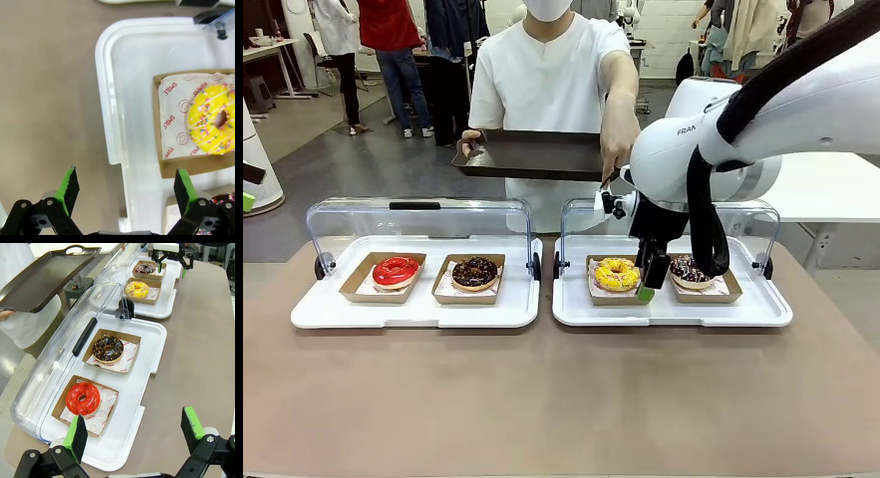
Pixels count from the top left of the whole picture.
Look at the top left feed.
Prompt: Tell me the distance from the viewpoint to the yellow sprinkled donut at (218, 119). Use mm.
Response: 211 mm

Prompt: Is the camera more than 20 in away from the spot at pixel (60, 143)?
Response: no

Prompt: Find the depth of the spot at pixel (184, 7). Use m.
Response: 0.205 m

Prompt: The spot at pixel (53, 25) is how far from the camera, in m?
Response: 0.222 m

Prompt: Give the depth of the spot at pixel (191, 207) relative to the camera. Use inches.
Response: 3.2 in

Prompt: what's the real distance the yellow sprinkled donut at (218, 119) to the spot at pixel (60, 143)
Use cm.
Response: 22.8 cm

